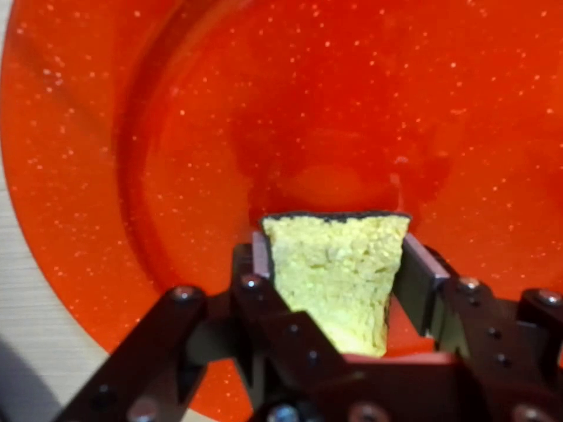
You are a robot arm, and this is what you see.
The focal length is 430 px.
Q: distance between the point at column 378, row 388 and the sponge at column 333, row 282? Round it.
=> 6 centimeters
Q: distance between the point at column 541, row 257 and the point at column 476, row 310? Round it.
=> 8 centimeters
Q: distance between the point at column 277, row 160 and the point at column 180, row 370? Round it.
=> 8 centimeters
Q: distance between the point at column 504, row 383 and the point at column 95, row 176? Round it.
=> 14 centimeters
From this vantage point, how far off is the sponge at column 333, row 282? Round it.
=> 15 centimeters
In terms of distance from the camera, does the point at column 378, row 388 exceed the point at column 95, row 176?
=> No
